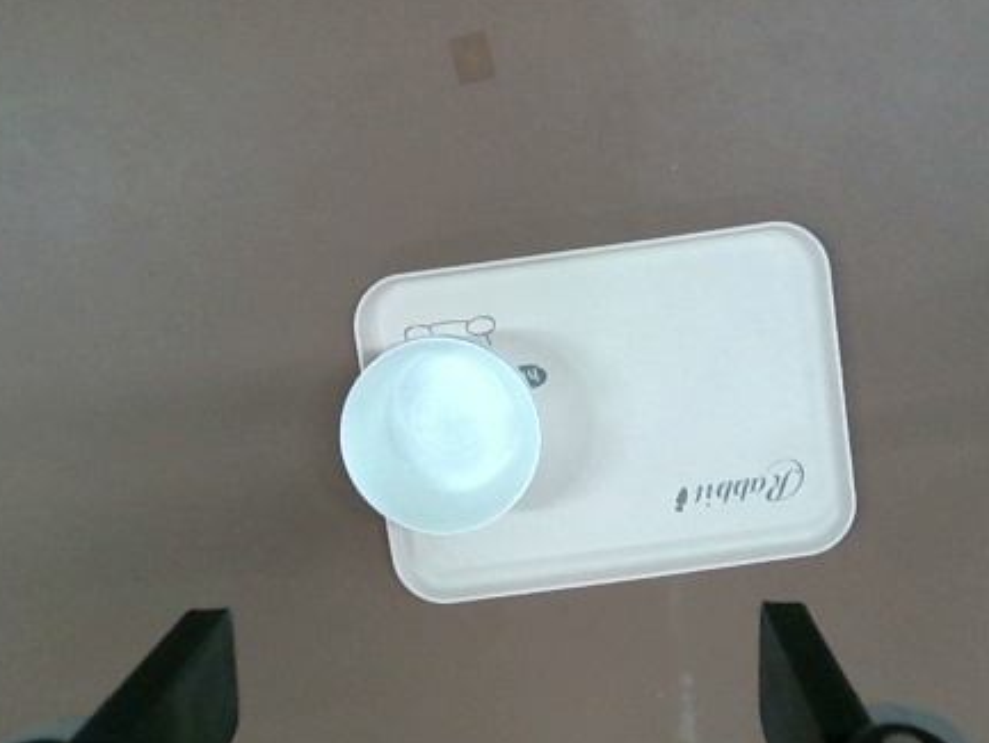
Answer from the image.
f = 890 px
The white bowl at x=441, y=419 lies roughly 405 mm from the fingertips.
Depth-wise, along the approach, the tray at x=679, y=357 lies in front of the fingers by 411 mm.
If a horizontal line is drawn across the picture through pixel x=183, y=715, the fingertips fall above it.
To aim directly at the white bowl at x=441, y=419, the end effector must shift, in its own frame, down.
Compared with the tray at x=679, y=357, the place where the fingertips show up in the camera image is lower.
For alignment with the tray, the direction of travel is right.
